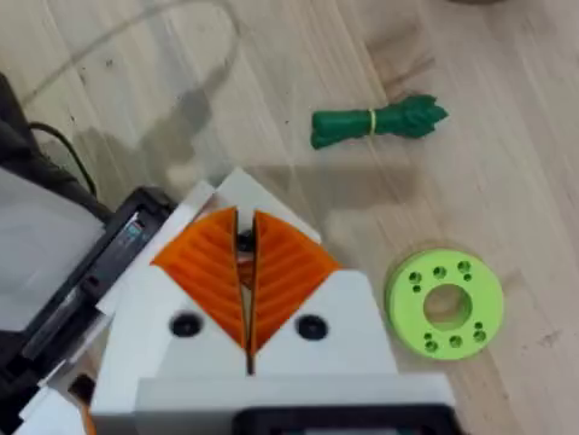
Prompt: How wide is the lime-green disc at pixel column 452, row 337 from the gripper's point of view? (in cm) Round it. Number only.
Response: 9

